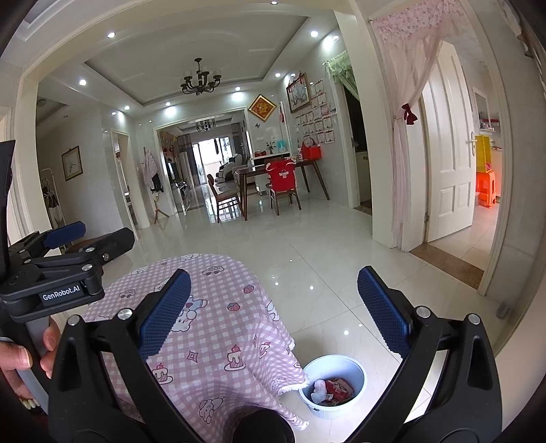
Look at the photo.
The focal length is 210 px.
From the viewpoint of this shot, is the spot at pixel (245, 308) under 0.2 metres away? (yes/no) No.
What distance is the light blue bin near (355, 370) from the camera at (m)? 0.58
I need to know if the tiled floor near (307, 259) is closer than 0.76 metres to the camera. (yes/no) No.
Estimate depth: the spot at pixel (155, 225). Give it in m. 3.92
